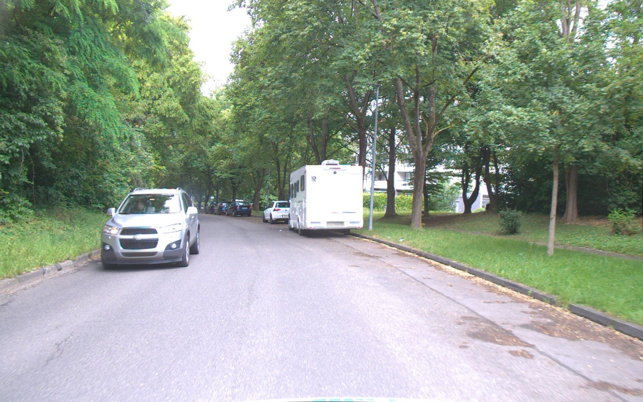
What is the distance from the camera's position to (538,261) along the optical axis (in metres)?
10.7

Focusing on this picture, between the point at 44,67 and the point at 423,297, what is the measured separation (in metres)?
11.0

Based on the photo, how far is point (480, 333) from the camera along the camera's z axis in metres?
6.47

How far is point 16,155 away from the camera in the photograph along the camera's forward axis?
12.6 meters

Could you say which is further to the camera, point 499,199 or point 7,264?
point 499,199

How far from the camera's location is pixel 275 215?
3485 cm

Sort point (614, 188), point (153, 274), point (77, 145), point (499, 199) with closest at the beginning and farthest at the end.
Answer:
point (153, 274)
point (77, 145)
point (614, 188)
point (499, 199)

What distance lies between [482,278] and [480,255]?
2093 mm

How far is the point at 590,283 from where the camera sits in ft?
27.8

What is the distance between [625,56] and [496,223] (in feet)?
62.5

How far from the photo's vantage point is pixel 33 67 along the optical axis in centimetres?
1291

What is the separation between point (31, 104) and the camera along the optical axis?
45.3ft

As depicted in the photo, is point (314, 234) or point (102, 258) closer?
point (102, 258)

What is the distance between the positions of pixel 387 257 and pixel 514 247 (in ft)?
11.4

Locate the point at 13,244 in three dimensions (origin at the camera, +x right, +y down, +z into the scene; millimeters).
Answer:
(-6888, 986, 11882)

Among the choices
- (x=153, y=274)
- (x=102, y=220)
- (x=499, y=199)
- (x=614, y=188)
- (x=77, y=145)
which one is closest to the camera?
(x=153, y=274)

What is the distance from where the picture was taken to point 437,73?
17.8 m

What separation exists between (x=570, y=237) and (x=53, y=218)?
18.5 m

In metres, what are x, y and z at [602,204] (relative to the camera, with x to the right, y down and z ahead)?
(12.80, 0.30, 25.04)

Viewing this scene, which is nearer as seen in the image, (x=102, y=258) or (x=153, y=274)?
(x=153, y=274)

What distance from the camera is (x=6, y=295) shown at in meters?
8.76

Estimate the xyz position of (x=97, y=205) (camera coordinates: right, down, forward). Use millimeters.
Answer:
(-9234, 289, 21776)

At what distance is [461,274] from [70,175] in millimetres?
13994
